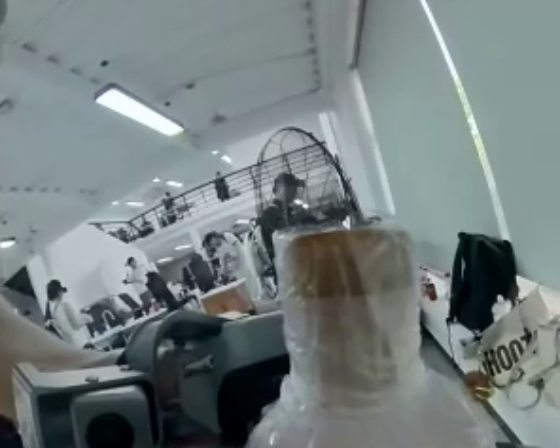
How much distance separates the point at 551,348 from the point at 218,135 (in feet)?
14.818

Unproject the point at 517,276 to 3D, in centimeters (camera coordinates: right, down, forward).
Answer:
(102.1, 18.0, 96.2)

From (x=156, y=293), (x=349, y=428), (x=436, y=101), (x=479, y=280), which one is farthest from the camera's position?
(x=156, y=293)

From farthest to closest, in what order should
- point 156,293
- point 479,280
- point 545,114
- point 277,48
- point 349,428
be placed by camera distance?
1. point 156,293
2. point 277,48
3. point 479,280
4. point 545,114
5. point 349,428

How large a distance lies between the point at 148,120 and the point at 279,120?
185.2cm

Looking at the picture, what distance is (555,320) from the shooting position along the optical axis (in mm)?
543

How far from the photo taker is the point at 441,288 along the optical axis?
68.51 inches

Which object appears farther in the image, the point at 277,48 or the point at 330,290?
the point at 277,48

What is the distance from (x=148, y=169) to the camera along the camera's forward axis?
188.11 inches

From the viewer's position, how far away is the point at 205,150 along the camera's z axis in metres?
4.532

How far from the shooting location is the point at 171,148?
454.1 centimetres

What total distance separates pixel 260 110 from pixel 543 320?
4.258 m

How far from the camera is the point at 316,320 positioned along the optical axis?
77 millimetres

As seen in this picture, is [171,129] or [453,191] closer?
[453,191]

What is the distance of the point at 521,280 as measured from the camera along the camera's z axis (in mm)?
930

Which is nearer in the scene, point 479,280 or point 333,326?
point 333,326

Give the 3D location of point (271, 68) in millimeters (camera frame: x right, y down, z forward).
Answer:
(-169, -1765, 3382)

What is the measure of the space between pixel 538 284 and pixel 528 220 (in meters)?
0.272

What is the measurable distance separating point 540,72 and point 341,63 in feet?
8.636

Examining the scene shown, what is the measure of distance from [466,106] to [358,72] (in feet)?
6.599

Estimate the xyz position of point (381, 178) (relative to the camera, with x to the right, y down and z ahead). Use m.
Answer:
(1.022, -0.509, 2.957)

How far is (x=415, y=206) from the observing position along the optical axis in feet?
7.257

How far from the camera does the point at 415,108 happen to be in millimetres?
1703
